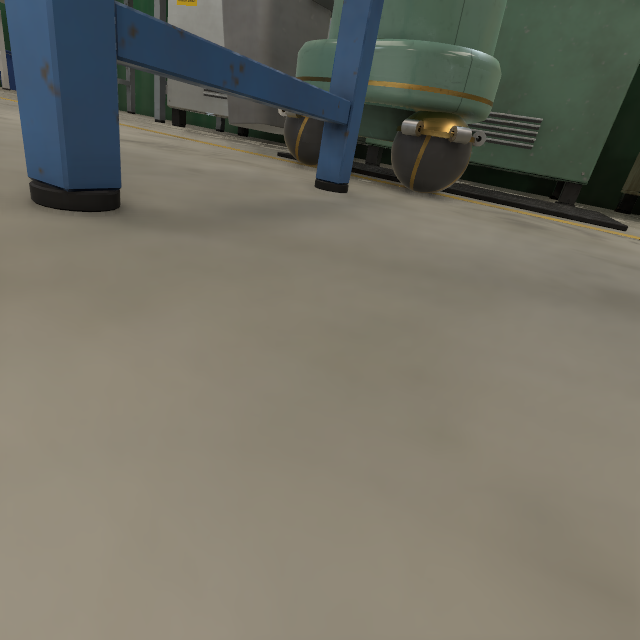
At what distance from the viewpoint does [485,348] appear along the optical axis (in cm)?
16.6

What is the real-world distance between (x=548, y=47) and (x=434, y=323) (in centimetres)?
150.1

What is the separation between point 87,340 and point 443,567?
11.3cm

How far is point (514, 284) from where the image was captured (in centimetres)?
27.2

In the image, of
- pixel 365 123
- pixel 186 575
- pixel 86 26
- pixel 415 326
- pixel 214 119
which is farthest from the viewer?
pixel 214 119

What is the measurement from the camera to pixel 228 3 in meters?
1.199

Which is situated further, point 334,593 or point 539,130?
point 539,130

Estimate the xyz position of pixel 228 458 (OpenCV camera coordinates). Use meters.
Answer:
(-0.020, 0.031, 0.088)

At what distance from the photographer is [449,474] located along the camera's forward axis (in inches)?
3.74

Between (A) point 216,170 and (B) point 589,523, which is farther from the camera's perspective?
(A) point 216,170

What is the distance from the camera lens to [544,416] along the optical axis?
12.6 centimetres

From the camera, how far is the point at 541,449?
11.0cm

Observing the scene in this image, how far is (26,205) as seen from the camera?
0.792 ft

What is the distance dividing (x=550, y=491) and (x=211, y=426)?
8.4cm

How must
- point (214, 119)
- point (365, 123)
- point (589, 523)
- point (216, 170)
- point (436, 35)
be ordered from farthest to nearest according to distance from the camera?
point (214, 119)
point (365, 123)
point (436, 35)
point (216, 170)
point (589, 523)

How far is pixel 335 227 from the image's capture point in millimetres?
345

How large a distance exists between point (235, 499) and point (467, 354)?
11.2 cm

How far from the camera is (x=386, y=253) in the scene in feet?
0.950

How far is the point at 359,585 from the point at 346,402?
0.052 m

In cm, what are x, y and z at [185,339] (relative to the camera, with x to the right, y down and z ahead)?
(-4.5, 0.6, 13.1)

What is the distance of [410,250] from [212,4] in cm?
195.8

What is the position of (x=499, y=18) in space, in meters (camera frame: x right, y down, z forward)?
(0.355, -0.596, 0.775)

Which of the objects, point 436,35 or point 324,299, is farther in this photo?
point 436,35
